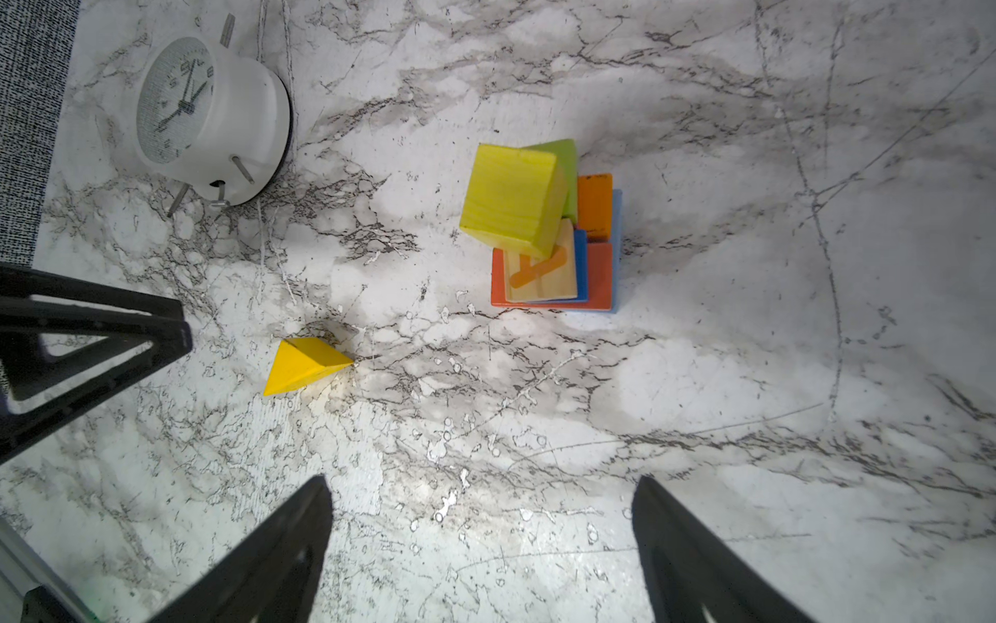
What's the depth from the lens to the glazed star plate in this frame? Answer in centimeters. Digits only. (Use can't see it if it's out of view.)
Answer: can't see it
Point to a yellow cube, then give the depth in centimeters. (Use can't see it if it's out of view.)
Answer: (511,199), 11.9 centimeters
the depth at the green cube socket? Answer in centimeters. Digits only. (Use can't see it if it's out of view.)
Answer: can't see it
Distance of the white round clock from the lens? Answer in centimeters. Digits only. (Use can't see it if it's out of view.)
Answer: 23.9
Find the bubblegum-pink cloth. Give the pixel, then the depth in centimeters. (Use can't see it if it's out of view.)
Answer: can't see it
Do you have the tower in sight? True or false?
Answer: True.
